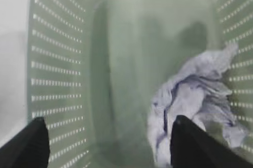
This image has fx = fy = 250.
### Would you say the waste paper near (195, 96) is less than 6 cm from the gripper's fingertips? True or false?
false

